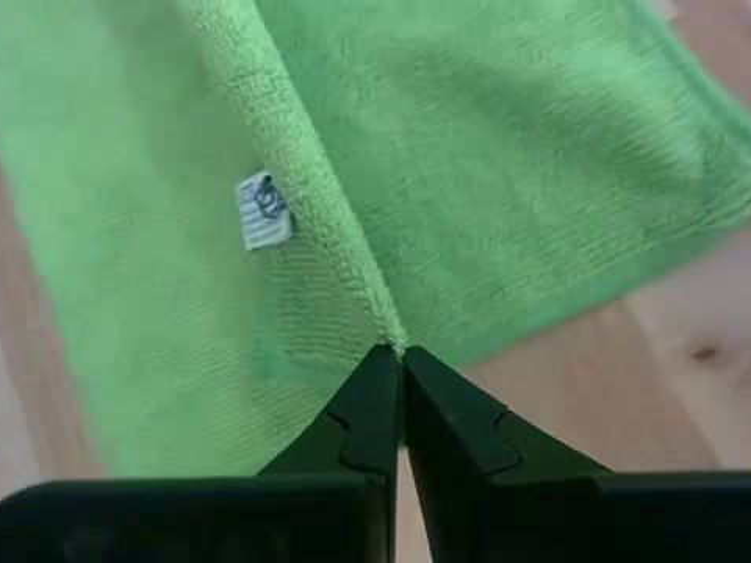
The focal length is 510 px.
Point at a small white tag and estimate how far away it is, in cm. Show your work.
Location: (260, 210)
Opposite edges: (255, 174), (271, 246)
Span in pixels = sqrt((271 - 255)^2 + (246 - 174)^2) = 74 px
Real span: about 2.3 cm
Distance from the camera = focal length * real span / span in pixels = 510 * 2.3 / 74 = 15.9 cm
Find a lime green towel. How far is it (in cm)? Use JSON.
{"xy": [380, 172], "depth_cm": 14.5}
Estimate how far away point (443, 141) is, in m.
0.141
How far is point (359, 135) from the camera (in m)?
0.148
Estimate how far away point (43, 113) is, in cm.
19.6
